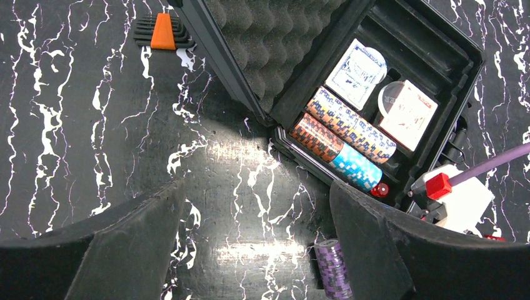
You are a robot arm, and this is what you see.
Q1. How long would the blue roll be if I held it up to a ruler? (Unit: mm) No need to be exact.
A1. 66 millimeters.

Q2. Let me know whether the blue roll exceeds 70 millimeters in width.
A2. No.

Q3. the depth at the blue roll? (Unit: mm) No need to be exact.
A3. 357 millimeters.

